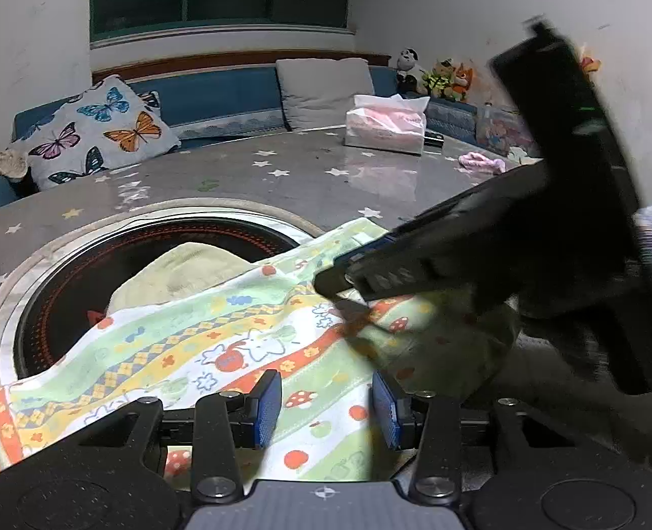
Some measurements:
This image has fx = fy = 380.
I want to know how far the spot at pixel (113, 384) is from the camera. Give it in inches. Roughly 6.1 inches.
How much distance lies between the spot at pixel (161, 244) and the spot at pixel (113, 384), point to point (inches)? Roughly 6.9 inches.
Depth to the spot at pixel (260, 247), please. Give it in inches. Roughly 12.1 inches.
